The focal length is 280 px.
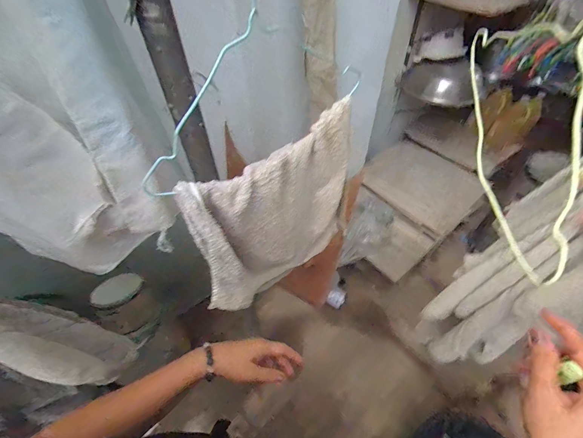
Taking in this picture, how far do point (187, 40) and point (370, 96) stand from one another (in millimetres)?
1167

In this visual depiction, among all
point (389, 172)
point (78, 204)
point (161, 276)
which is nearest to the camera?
point (78, 204)

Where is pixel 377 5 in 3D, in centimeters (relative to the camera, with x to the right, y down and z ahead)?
(33.8, -83.6, 110.7)

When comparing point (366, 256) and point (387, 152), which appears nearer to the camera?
point (366, 256)

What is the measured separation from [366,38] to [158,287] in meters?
1.346

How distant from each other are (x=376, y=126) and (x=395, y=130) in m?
0.147

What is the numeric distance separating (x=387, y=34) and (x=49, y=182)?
1.335 m

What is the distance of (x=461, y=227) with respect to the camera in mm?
1775

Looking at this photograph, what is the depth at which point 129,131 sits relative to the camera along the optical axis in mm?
359

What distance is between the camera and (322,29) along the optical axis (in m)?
0.834

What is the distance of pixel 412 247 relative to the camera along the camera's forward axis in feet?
4.771

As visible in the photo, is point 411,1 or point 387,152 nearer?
point 411,1

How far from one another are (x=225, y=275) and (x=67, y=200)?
0.242 m

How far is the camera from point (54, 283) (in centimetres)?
91.0

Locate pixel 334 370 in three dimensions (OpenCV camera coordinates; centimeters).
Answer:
(20.8, 73.7, 137.4)

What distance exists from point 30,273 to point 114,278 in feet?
0.818

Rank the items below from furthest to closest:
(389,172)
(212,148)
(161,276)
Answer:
(389,172) > (161,276) > (212,148)

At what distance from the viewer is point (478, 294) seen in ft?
1.872

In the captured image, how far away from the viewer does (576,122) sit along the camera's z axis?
26.1 cm

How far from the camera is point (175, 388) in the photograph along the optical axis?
394mm

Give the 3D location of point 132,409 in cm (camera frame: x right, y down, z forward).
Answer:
(-20.7, 24.8, 36.8)

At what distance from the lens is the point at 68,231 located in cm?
39.0
